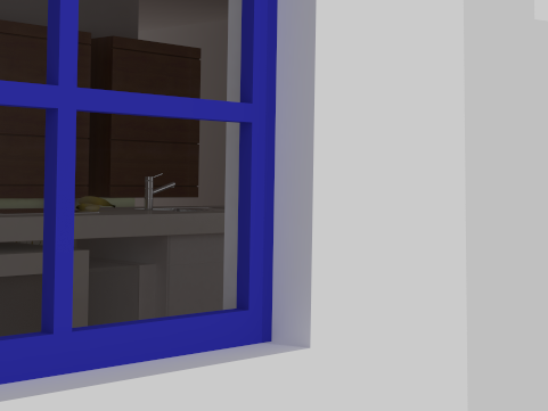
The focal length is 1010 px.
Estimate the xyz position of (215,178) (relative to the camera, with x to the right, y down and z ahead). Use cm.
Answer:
(-57, -27, 989)

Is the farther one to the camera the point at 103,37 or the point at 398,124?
the point at 103,37

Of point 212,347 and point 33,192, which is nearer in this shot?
point 212,347

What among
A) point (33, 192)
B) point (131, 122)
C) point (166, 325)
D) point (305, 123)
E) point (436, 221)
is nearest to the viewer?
point (166, 325)

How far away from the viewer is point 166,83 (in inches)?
307

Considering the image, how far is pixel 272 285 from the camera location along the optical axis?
1.69 meters

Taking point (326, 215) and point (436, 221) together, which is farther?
point (436, 221)

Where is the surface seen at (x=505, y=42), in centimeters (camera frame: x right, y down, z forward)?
(47, -33, 207)

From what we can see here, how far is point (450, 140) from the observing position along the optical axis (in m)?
1.93

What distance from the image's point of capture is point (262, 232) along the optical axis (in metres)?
1.67

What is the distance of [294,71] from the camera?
65.2 inches

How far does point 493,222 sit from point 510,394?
0.37 m

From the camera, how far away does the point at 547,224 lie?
223 centimetres

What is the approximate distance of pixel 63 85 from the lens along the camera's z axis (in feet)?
4.47

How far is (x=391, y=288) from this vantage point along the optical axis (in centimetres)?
180

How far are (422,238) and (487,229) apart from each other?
0.23m

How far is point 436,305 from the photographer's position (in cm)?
191

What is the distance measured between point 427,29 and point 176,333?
751mm

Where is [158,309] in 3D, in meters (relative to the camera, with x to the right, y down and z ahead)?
(-0.55, 0.49, 4.83)

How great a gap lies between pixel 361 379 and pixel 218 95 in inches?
325

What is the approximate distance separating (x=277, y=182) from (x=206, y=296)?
3337 millimetres

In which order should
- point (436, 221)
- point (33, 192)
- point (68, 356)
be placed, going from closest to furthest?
1. point (68, 356)
2. point (436, 221)
3. point (33, 192)

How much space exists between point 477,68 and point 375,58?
13.3 inches
